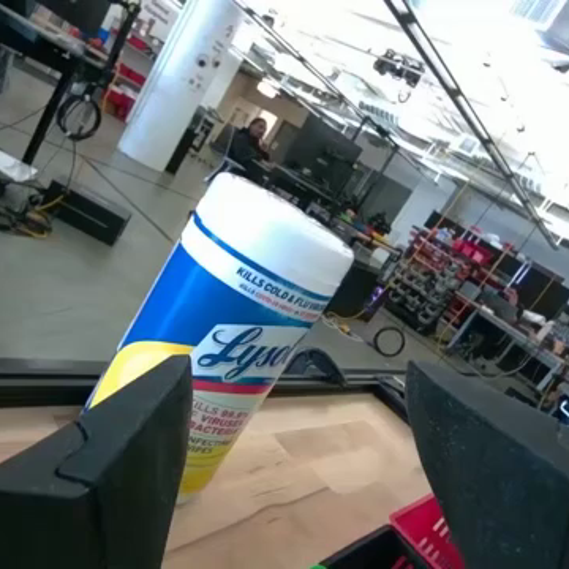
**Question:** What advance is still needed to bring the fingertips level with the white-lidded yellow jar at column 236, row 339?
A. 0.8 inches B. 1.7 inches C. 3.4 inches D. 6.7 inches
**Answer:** D

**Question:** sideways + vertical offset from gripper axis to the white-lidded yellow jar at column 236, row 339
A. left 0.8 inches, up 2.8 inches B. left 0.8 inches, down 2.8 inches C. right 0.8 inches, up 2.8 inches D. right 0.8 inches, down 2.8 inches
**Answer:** B

